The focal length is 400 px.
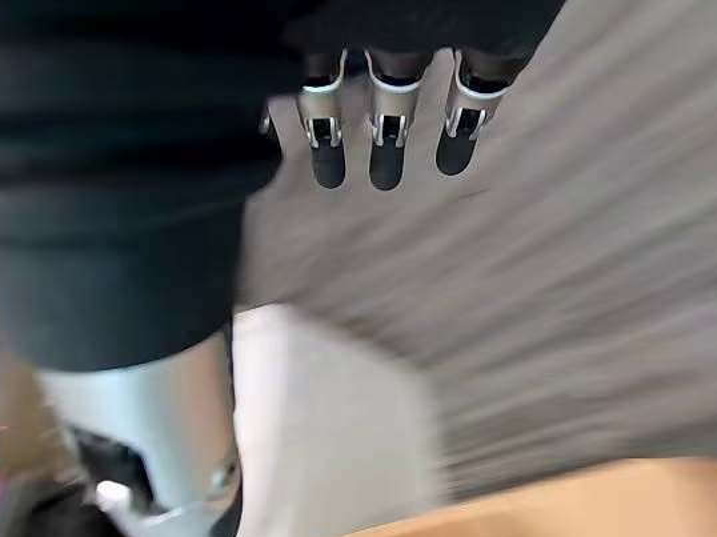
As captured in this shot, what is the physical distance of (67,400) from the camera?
0.297 ft

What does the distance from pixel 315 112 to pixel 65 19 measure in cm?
10.3

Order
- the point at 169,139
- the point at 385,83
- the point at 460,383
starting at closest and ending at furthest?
the point at 169,139
the point at 385,83
the point at 460,383

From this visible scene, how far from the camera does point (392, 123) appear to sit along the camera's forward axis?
157mm

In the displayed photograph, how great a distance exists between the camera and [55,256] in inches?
2.86

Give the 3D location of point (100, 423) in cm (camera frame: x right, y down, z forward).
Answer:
(-6.0, 3.6, 9.3)

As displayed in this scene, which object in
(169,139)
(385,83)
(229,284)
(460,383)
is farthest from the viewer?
(460,383)

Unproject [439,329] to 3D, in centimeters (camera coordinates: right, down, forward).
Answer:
(17.9, 13.7, 88.6)

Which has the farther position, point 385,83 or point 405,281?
point 405,281

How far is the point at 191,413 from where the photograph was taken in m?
0.101

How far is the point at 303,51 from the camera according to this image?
70mm

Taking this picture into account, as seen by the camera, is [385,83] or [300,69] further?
[385,83]

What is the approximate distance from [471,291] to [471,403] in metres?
0.246

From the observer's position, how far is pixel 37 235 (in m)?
0.063

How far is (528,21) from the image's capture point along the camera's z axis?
0.248ft

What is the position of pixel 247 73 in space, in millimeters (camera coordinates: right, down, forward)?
(-17, -29, 62)

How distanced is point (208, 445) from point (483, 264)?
0.768 m

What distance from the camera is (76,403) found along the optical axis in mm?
91

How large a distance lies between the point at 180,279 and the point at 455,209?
0.806m

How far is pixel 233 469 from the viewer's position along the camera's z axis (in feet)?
0.507

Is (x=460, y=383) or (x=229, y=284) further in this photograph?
(x=460, y=383)

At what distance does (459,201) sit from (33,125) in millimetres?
828

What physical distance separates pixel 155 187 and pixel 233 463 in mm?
127
